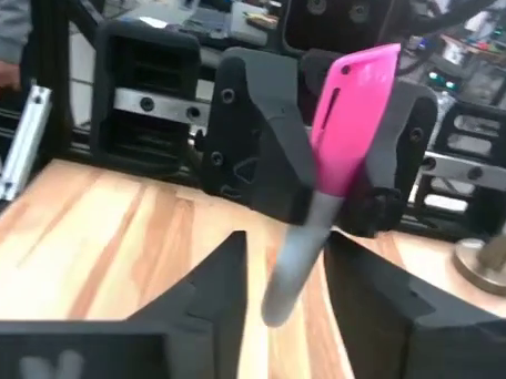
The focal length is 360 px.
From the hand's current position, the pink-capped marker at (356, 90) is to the right.
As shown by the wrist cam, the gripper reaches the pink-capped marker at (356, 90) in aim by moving up.
